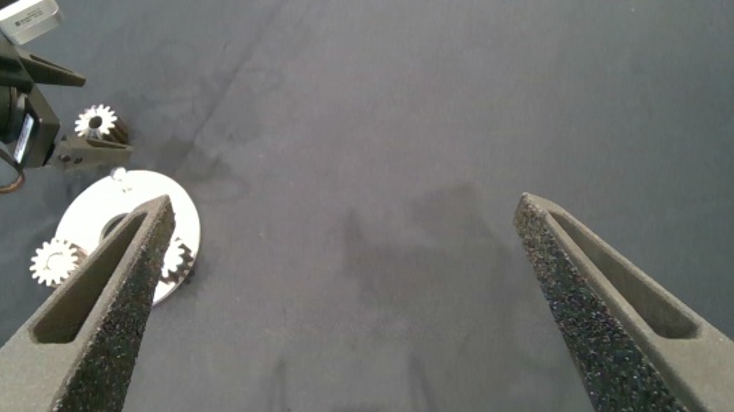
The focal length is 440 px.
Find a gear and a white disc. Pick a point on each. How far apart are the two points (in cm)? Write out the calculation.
Gear: at (59, 257), depth ~ 40.2 cm
White disc: at (108, 201), depth ~ 42.3 cm
Gap across the image ~ 6.3 cm
Depth gap = 42.3 - 40.2 = 2.1 cm
Total distance = sqrt(gap across the image**2 + depth gap**2) = sqrt(6.3**2 + 2.1**2) = 6.6 cm
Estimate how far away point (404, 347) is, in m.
0.36
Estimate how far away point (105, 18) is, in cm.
52.4
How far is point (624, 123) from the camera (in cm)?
40.7
